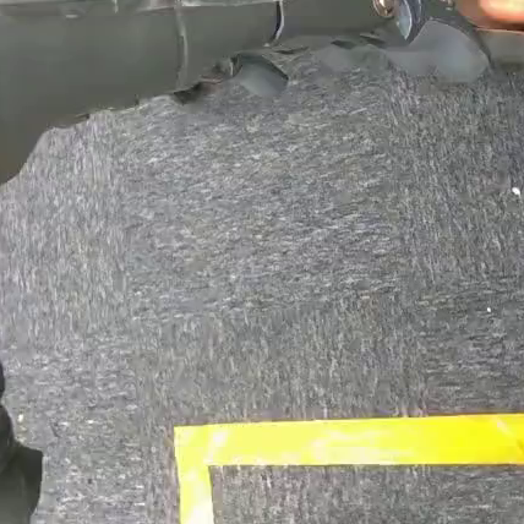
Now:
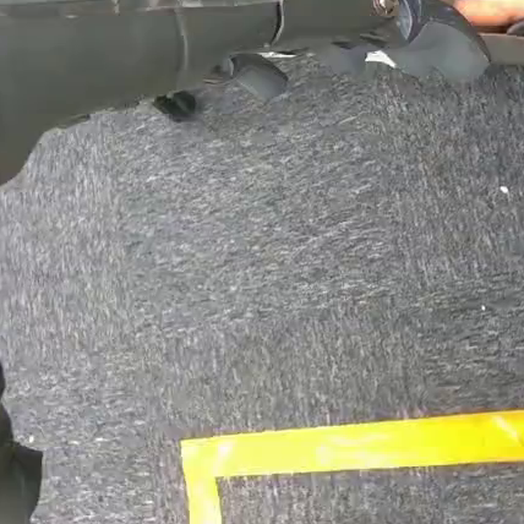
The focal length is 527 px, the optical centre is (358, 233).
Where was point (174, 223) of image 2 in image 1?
[175, 207]
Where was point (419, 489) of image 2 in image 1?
[414, 487]
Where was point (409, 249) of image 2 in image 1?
[416, 246]
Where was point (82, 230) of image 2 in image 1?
[80, 209]
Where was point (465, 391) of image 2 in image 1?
[466, 392]
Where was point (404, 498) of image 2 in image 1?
[399, 496]
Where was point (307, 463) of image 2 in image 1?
[302, 456]
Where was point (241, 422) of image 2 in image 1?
[236, 412]
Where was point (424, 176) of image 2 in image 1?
[434, 173]
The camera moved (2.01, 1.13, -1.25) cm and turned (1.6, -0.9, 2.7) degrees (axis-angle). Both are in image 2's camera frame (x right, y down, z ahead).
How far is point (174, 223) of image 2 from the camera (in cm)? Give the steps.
In image 1: (175, 207)
Lens distortion: small
Corrected for the turn = (175, 207) rotated by (-1.6, 0.9, -2.7) degrees = (184, 230)
Parallax in x = 184 - 174 = 10 px
Pixels from centre = 184 - 358 = -174 px
Depth = (focal length × move right - pixels from centre × move ahead) / parallax = (527 × 2.01 - (-174) × (-1.25)) / 10 = (1059.27 - 217.5) / 10 = 841.77 / 10 = 84.2 cm
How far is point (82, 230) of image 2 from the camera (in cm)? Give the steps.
In image 1: (80, 209)
Lens distortion: small
Corrected for the turn = (80, 209) rotated by (-1.6, 0.9, -2.7) degrees = (90, 237)
Parallax in x = 90 - 82 = 8 px, too small to triangulate
Estimated depth ≈ 91.7 cm
